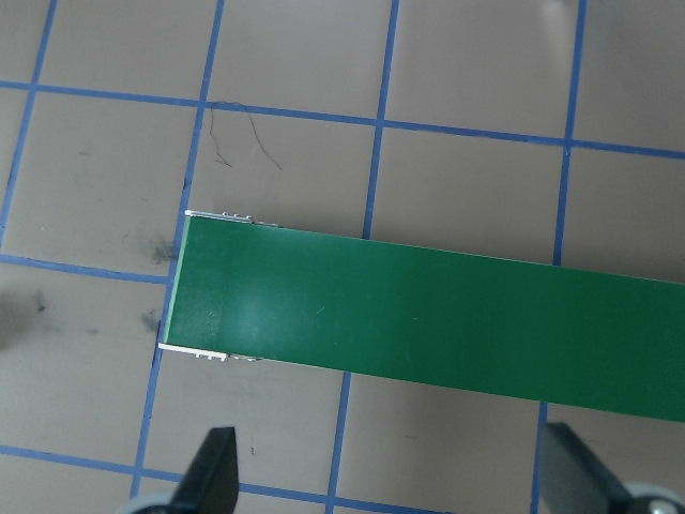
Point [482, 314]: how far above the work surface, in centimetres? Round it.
7 cm
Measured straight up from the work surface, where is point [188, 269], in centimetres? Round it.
7 cm
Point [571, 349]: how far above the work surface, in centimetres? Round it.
7 cm
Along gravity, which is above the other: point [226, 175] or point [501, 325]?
Point [501, 325]
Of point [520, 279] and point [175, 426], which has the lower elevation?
Point [175, 426]
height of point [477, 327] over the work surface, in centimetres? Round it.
7 cm
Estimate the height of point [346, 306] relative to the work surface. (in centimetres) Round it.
7 cm
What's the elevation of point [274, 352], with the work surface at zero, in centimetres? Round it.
7 cm
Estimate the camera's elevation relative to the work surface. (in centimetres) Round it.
63 cm
